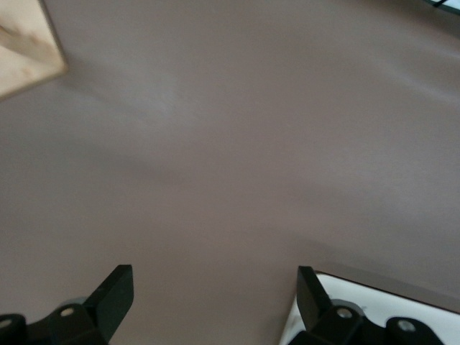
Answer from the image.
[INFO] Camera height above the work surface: 45.2 centimeters
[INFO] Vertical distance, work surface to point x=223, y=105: 0.0 centimeters
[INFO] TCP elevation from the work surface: 29.6 centimeters
